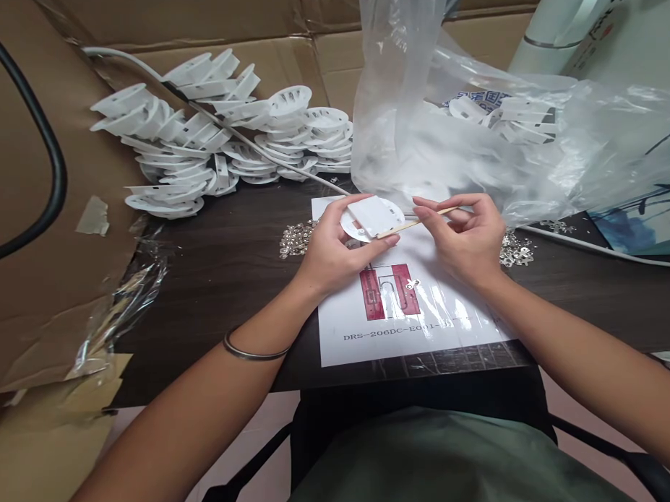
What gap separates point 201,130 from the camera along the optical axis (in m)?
0.327

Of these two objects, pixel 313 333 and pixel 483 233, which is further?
pixel 313 333

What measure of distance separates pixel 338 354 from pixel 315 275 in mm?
115

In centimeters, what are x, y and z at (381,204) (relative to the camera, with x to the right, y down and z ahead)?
(4.9, -6.5, 23.4)

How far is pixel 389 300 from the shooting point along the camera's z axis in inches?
10.08

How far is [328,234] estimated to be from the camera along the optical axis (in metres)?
0.222

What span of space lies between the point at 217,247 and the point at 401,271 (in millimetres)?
256

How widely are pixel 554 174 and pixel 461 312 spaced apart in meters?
0.243

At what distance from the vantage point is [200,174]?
366 millimetres

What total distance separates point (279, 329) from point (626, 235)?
0.416 m

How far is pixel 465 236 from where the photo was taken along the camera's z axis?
19.3 centimetres

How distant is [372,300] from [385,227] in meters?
0.114

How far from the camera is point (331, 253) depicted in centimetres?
21.7

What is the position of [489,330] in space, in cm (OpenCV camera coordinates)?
(16.5, 11.4, 21.7)

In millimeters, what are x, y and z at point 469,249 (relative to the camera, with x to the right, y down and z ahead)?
(125, -1, 192)

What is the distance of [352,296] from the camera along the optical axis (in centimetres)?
27.0

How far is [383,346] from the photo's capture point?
232mm

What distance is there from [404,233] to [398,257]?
0.044 metres

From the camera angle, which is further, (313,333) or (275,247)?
(275,247)

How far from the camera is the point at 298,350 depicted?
25.3 cm
